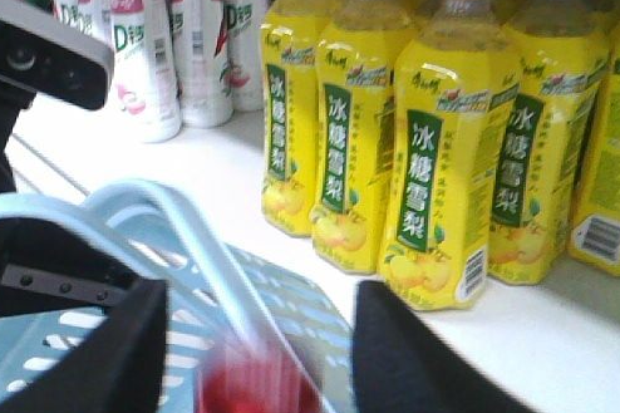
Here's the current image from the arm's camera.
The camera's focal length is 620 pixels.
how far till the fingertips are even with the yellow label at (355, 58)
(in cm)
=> 26.0
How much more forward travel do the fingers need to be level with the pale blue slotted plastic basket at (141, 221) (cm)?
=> 11.1
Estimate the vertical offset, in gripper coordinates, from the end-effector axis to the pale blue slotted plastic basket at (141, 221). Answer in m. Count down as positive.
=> 0.031
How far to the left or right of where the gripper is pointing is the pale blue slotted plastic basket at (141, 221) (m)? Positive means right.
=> -0.047
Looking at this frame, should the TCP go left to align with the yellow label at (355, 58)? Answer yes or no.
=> no
